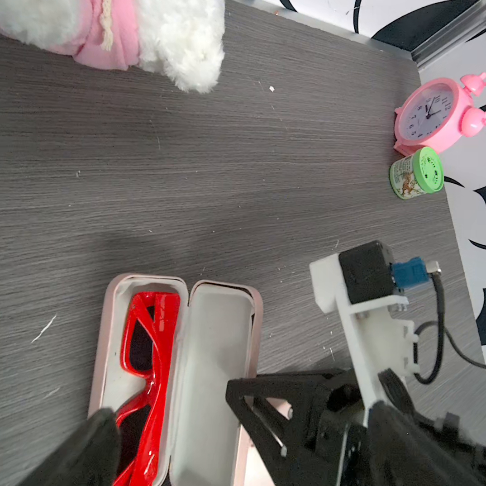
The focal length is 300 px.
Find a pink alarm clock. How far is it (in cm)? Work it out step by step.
Position in the image: (438, 114)
Endpoints: (439, 78), (448, 147)
Apparent size = √((448 - 439)² + (147 - 78)²) = 70 px
Physical size ≈ 10.8 cm
Depth = focal length · physical size / apparent size = 300 · 10.8 / 70 = 46.3 cm
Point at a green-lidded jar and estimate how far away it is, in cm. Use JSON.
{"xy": [417, 170], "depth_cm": 46.8}
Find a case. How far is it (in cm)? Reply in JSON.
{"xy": [202, 348], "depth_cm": 24.7}
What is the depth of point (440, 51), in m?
0.62
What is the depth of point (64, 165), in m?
0.26
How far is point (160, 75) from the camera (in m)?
0.32
